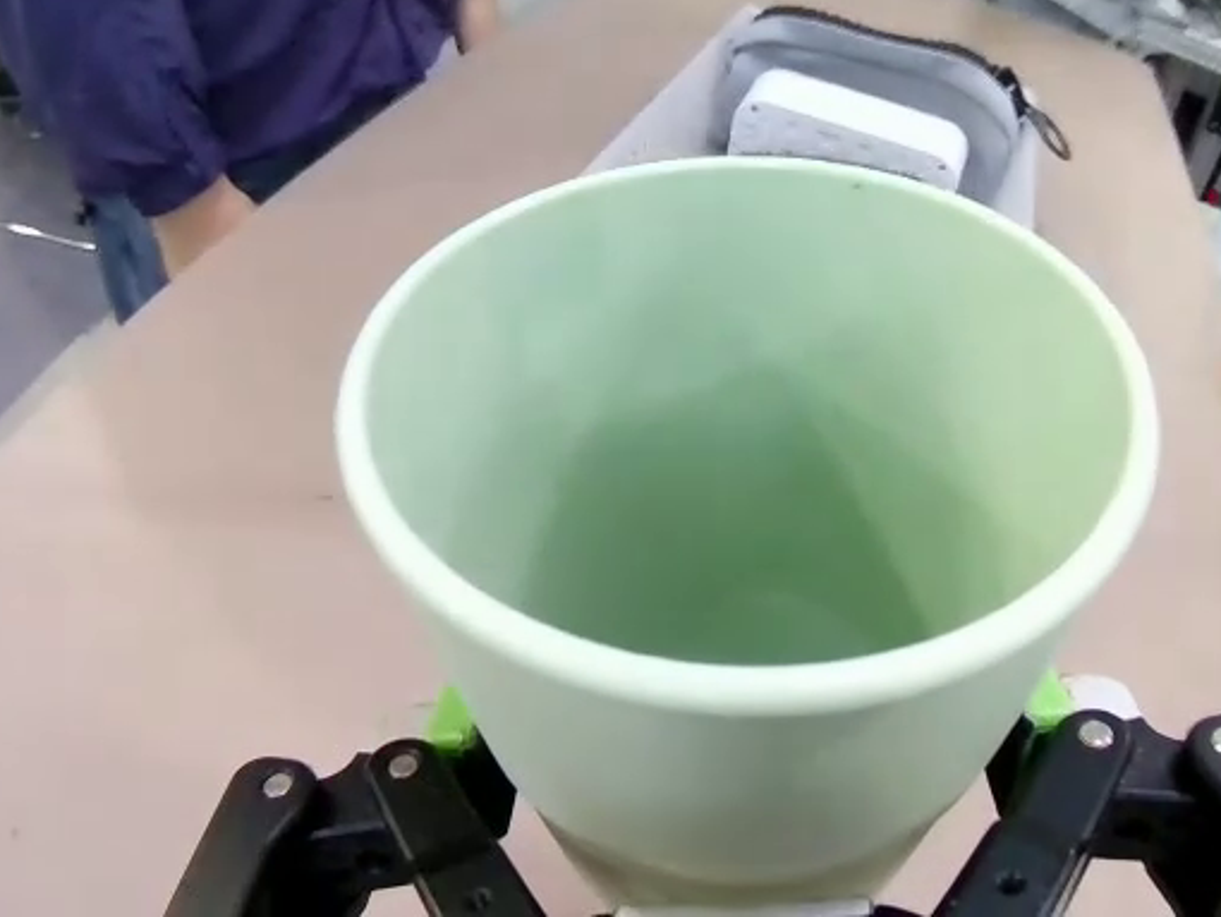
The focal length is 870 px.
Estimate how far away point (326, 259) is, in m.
0.444
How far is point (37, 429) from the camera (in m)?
0.334
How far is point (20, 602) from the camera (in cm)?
27.2
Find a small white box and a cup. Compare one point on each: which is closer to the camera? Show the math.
Small white box: at (798, 116), depth ≈ 47.4 cm
Cup: at (750, 463), depth ≈ 13.9 cm
Compare the depths: 13.9 < 47.4
Closer: cup
